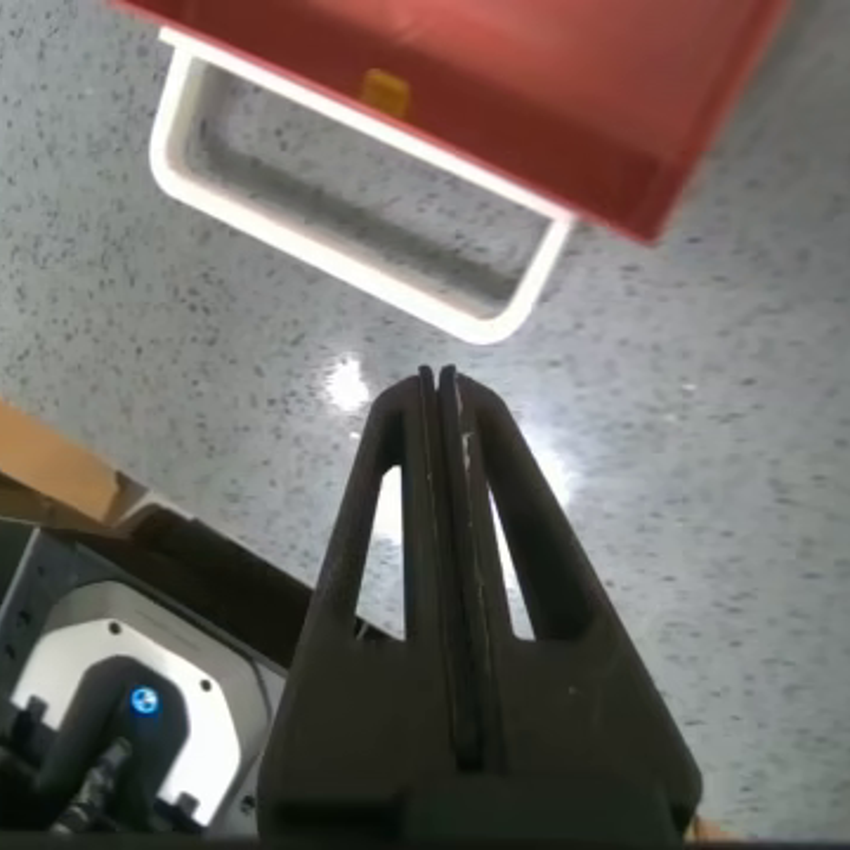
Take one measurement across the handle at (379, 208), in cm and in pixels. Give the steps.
Actual span ≈ 14.9 cm
Opposite edges: (162, 104), (541, 286)
Span in pixels = √((541 - 162)² + (286 - 104)²) = 420 px
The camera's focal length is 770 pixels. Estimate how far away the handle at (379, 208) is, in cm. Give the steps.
Distance = focal length · actual span / span in pixels = 770 · 14.9 / 420 = 27.3 cm
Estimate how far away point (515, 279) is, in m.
0.292
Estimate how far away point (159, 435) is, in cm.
35.0
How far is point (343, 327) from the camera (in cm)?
31.4
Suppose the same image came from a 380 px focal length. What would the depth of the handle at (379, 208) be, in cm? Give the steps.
Distance = focal length · actual span / span in pixels = 380 · 14.9 / 420 = 13.5 cm
